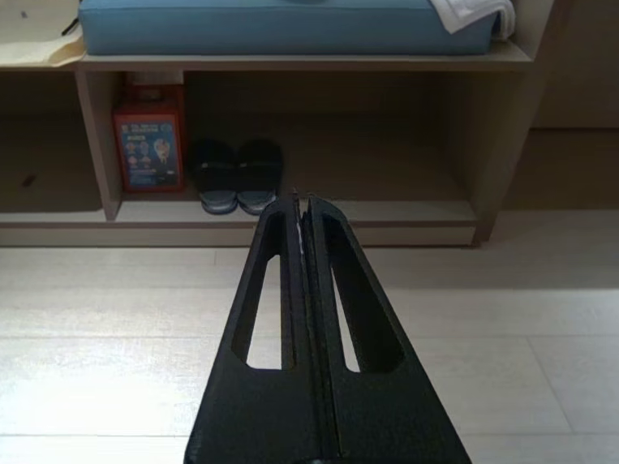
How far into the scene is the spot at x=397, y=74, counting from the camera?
145.3cm
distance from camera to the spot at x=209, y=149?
125.4cm
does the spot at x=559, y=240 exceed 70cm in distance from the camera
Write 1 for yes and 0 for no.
1
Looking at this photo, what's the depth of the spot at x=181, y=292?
104.3cm
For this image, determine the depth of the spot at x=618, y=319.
108.2cm
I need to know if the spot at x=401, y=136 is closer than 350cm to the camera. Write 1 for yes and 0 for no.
1
